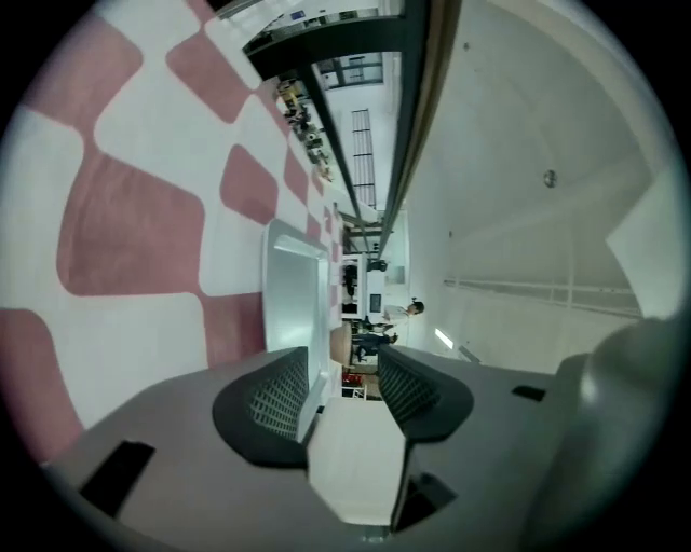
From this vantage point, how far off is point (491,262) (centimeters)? ~289.3 centimeters
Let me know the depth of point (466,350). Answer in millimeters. ~2753 millimeters
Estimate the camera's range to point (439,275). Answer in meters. ~5.259 meters
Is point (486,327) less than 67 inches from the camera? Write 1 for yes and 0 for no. 0
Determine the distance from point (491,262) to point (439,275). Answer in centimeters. ~239.2 centimeters
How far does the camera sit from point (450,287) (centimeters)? ~481.8 centimeters
